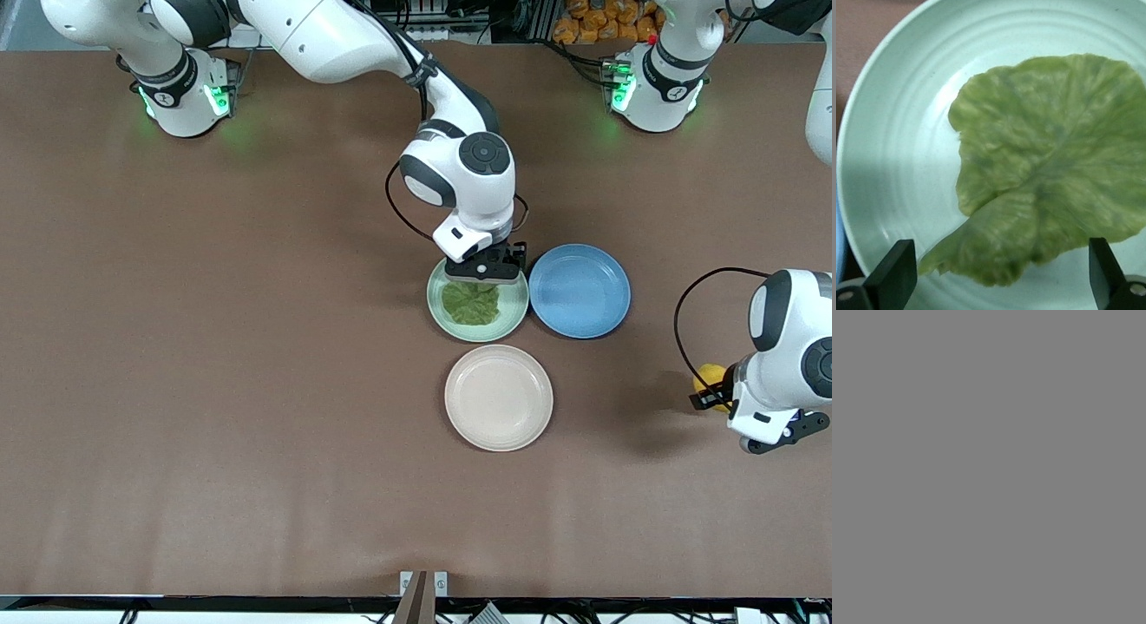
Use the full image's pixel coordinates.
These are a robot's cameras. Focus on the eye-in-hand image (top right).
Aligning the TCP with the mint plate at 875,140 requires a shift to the left.
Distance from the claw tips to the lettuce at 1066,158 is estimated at 5.3 centimeters.
